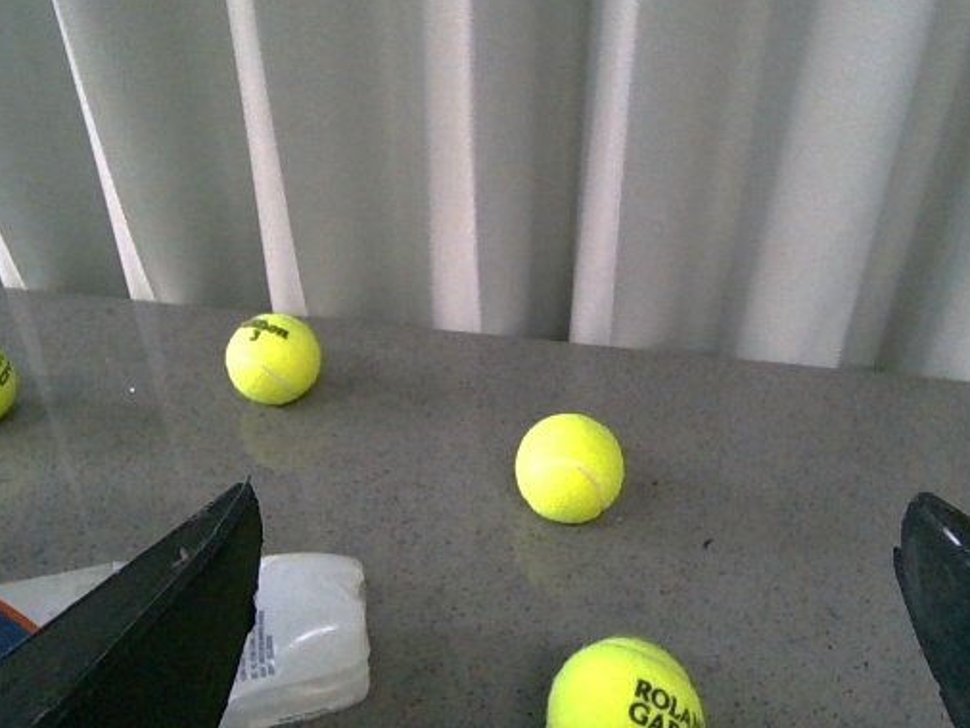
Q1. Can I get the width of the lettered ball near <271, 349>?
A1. 6.7 centimetres

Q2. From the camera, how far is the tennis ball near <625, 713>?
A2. 30.1 centimetres

